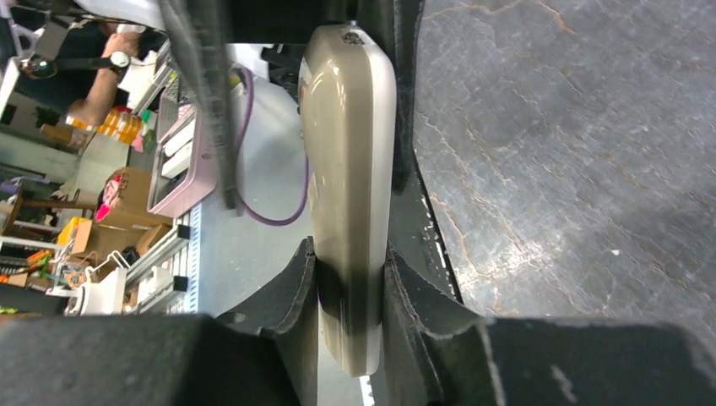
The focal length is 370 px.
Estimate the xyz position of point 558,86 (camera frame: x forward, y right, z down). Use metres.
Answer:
(0.320, 0.179, -0.103)

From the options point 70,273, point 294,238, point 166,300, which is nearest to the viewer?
point 294,238

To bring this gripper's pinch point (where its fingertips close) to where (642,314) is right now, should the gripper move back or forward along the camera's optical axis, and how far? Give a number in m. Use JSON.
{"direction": "forward", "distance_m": 0.092}

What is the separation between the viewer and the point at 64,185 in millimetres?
4493

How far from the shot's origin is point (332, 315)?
0.12 meters

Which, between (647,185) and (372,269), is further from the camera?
(647,185)

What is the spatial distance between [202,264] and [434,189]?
480 mm

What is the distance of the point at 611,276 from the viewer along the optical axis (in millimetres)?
258

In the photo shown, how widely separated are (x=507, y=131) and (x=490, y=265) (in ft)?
0.41

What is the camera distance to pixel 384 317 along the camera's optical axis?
12.3cm

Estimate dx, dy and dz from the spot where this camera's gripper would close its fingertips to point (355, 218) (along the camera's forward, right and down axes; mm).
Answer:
(-49, 1, -13)

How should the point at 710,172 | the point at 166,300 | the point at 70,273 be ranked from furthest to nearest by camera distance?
the point at 70,273 → the point at 166,300 → the point at 710,172

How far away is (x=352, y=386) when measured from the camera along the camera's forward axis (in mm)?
376

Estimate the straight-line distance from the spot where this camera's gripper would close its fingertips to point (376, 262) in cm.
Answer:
4.1

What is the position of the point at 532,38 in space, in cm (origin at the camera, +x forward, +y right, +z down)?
(35.0, 17.0, -15.9)

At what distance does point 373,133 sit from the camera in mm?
89

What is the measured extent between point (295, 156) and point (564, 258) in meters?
0.40

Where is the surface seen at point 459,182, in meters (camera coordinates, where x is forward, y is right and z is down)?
(0.360, 0.102, -0.021)

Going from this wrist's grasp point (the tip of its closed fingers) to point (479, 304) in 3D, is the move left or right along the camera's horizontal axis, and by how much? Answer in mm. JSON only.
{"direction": "right", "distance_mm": 108}

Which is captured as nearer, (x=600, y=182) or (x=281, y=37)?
(x=281, y=37)

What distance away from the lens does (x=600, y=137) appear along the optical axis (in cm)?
28.7

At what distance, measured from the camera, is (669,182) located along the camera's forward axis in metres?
0.25

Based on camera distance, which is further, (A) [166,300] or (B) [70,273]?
(B) [70,273]

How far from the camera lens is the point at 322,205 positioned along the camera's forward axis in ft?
0.36

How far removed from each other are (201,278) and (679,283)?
0.65 metres

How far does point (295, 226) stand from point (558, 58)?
364mm

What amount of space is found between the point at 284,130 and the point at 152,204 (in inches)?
15.78
